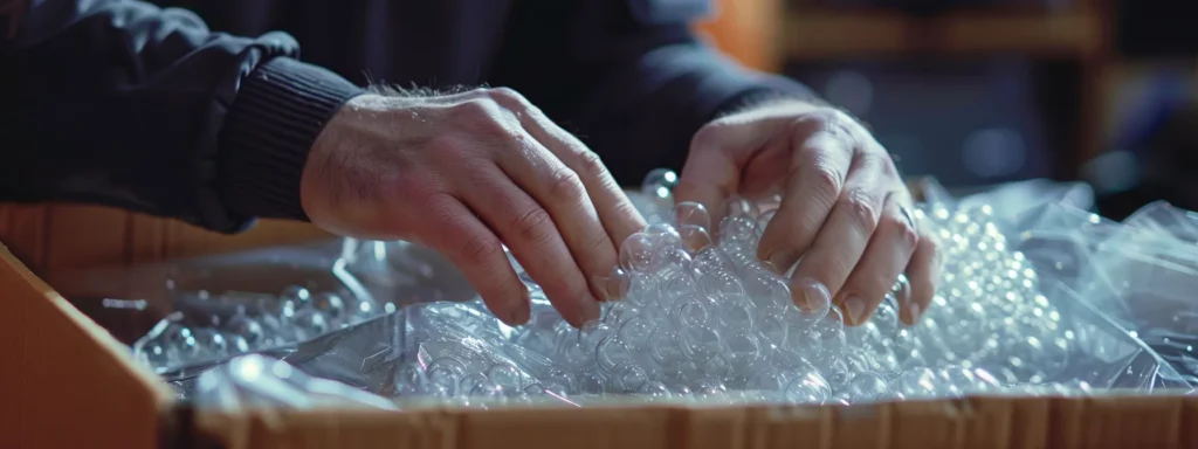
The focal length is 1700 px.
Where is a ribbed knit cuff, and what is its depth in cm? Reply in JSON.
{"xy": [276, 136], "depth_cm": 86.3}
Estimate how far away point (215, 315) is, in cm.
92.1
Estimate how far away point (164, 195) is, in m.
0.904
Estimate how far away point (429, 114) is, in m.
0.833
